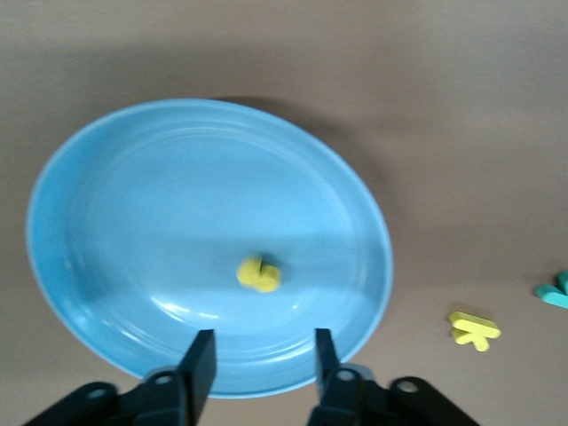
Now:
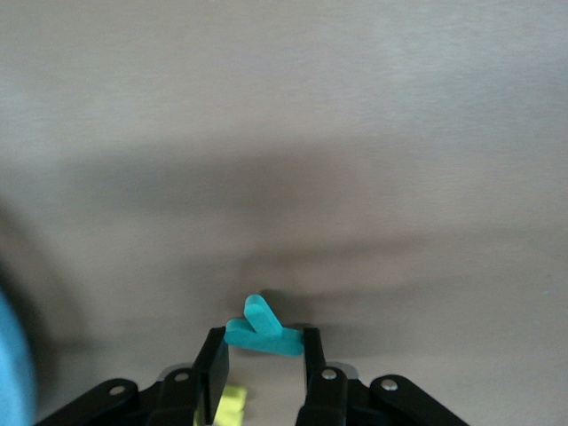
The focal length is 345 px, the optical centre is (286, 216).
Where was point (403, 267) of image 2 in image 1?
out of view
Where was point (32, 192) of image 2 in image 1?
[416, 164]
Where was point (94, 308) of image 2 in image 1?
[417, 257]
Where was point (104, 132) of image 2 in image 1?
[501, 128]
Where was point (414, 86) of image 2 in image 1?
out of view
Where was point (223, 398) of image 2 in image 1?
[486, 328]
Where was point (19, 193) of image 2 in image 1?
[405, 164]
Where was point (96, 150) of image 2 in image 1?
[487, 141]
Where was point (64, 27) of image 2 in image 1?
[519, 39]
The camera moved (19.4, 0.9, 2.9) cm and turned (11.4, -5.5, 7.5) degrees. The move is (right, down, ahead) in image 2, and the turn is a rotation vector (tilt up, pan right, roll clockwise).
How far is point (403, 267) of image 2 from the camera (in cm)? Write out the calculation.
In image 1: out of view, so can't triangulate
Depth by eye ≈ 14.7 cm
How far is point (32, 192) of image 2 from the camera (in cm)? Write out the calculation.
In image 1: (416, 164)
Lens distortion: small
Without the rotation = (416, 164) rotated by (-11.4, 5.5, -7.5) degrees = (449, 213)
Disparity in x = 449 - 32 = 417 px
Pixels from centre = 449 - 286 = 163 px
Depth = (focal length × move right - pixels from centre × move ahead) / disparity = (345 × 19.4 - 163 × 2.9) / 417 = (6693 - 472.7) / 417 = 6220.3 / 417 = 14.9 cm
